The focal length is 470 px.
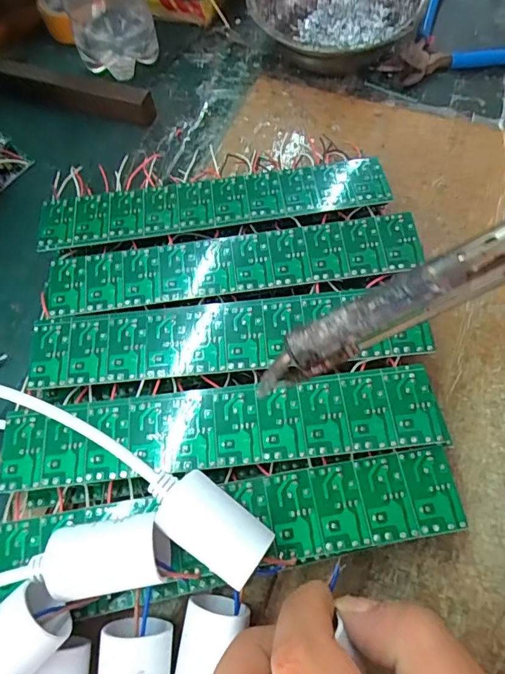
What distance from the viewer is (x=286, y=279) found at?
25.1cm

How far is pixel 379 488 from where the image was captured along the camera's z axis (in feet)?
0.676

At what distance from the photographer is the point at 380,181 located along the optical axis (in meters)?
0.271

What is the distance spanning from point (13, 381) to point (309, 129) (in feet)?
0.853

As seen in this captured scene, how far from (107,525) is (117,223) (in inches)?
6.50

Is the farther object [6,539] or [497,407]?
[497,407]

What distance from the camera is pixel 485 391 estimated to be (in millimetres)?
251

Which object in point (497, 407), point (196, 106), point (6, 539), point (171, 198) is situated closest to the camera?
point (6, 539)

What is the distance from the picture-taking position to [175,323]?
245 millimetres

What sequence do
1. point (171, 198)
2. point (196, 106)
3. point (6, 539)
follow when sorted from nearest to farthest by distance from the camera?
point (6, 539) < point (171, 198) < point (196, 106)

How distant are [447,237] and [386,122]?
0.102m

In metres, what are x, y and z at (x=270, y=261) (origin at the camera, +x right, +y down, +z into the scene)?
(0.010, -0.041, 0.255)

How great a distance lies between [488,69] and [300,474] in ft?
1.111

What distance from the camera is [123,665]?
0.182m

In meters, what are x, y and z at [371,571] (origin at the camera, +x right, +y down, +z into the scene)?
(0.055, 0.109, 0.219)

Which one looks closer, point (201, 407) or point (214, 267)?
point (201, 407)

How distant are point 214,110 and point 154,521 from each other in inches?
11.61

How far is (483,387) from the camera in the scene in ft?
0.825

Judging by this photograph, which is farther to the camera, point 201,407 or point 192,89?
point 192,89

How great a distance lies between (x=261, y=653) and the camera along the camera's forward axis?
0.545 feet

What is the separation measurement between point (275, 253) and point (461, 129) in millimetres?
179

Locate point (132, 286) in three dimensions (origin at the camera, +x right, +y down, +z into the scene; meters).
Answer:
(-0.066, -0.027, 0.254)

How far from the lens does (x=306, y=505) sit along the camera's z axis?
8.09 inches
